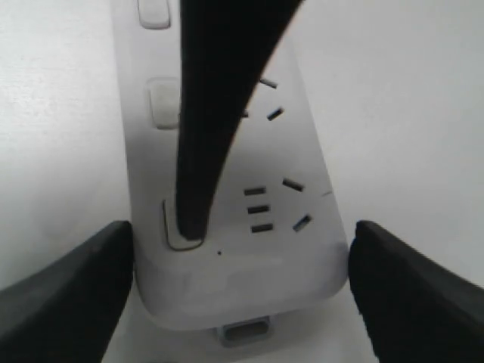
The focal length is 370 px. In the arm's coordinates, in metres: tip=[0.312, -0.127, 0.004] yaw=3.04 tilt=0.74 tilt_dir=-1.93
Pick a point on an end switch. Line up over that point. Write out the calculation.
End switch: pixel (170, 238)
Going straight down, the gripper lands at: (245, 263)
Error right in the picture: about -0.025 m
Error up in the picture: about 0.007 m
Picture right, in the arm's axes = (cos(yaw), sin(yaw)) = (cos(3.04), sin(3.04)) = (-0.995, 0.101)
Picture up, in the arm's axes = (-sin(yaw), cos(yaw)) = (-0.101, -0.995)
Move = error right * picture right + error up * picture up = -0.025 * (-0.995, 0.101) + 0.007 * (-0.101, -0.995) = (0.024, -0.009) m
New position = tip + move = (0.312, -0.127) + (0.024, -0.009) = (0.336, -0.136) m
Distance to move = sqrt(0.024^2 + (-0.009)^2) = 0.026 m
Already lined up (within 0.02 m)? 0.026 >= 0.02, so no
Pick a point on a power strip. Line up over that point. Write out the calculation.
Power strip: pixel (249, 265)
Going straight down, the gripper lands at: (245, 263)
Error right in the picture: about -0.001 m
Error up in the picture: about 0.000 m
Picture right, in the arm's axes = (cos(yaw), sin(yaw)) = (cos(3.04), sin(3.04)) = (-0.995, 0.101)
Picture up, in the arm's axes = (-sin(yaw), cos(yaw)) = (-0.101, -0.995)
Move = error right * picture right + error up * picture up = -0.001 * (-0.995, 0.101) + 0.000 * (-0.101, -0.995) = (0.001, 0.000) m
New position = tip + move = (0.312, -0.127) + (0.001, 0.000) = (0.313, -0.127) m
Distance to move = sqrt(0.001^2 + 0.000^2) = 0.001 m
Already lined up (within 0.02 m)? 0.001 < 0.02, so yes
